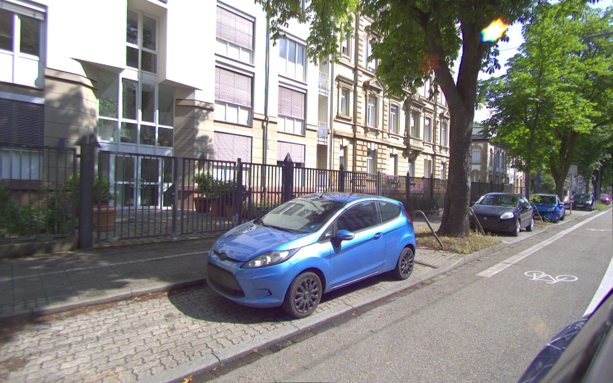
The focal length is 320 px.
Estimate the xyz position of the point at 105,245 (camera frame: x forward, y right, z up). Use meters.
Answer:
(6.65, -4.13, -1.16)

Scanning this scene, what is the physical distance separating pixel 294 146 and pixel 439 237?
11145mm

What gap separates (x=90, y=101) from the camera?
1162 cm

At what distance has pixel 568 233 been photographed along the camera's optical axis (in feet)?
39.1

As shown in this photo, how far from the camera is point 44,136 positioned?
1054cm

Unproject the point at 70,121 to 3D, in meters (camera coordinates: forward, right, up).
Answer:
(10.99, -8.05, 2.23)

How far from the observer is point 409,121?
26.7 m

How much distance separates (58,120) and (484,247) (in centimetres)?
1367

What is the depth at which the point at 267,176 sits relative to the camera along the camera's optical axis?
1690 centimetres

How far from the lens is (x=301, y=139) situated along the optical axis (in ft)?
60.7

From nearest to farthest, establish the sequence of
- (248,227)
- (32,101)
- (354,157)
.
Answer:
(248,227)
(32,101)
(354,157)

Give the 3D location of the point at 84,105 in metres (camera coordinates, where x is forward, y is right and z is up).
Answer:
(11.41, -7.84, 2.86)

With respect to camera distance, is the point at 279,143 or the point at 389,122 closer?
the point at 279,143

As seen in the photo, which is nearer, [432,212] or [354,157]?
[432,212]

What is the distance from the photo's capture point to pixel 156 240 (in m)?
7.55

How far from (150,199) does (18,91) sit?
6.94m

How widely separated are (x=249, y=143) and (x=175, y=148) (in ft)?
11.9

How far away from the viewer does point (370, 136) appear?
74.3ft

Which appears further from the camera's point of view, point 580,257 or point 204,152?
point 204,152

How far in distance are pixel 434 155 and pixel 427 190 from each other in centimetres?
1503

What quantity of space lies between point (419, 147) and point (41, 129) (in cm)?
2521

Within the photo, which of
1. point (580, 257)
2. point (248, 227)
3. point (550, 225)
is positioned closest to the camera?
point (248, 227)

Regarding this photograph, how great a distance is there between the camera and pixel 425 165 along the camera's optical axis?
30.8 metres
